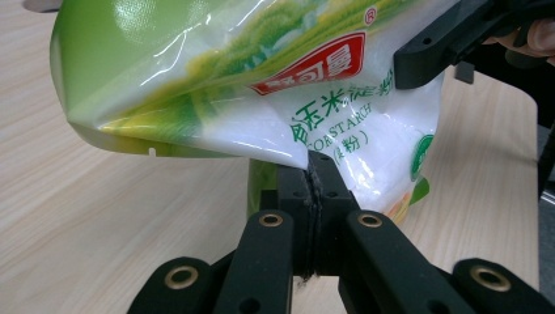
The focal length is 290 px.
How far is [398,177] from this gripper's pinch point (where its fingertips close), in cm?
4.0

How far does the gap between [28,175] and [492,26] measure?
10.59 inches

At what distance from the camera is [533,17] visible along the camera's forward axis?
0.405 feet

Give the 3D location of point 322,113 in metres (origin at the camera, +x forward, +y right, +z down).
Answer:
(0.102, 0.016, -0.016)

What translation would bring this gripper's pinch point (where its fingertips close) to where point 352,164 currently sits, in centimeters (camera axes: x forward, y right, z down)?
(-0.6, 1.9, -0.5)

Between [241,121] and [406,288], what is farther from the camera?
[241,121]

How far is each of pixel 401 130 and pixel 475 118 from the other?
21.5cm

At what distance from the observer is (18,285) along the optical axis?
14.7cm

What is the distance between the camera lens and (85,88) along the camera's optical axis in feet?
0.220

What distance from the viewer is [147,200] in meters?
0.185

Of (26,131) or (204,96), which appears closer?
(204,96)

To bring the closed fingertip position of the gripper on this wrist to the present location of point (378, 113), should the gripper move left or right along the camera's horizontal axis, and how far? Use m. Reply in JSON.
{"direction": "right", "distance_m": 0.034}

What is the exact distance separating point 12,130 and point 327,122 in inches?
9.20

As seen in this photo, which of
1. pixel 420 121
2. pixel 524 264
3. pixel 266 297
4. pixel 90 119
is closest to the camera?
pixel 266 297

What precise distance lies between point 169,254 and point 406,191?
13.4 cm

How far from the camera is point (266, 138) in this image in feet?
0.289

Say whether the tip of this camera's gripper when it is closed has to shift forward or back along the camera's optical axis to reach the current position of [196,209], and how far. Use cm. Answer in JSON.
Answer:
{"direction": "forward", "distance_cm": 7.2}

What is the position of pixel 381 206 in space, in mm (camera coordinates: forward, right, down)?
(113, 41, 19)

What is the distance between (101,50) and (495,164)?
299 millimetres

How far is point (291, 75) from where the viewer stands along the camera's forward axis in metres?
0.095

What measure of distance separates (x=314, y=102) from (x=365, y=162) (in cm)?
3.1

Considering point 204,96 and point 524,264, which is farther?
point 524,264

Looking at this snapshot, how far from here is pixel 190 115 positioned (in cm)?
7.7

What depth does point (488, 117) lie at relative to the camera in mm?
293

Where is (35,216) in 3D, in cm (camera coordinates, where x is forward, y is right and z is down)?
(16.9, -14.5, 3.6)

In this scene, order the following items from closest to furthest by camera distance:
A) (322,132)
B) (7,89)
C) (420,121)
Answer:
1. (322,132)
2. (420,121)
3. (7,89)

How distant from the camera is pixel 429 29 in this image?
11.3cm
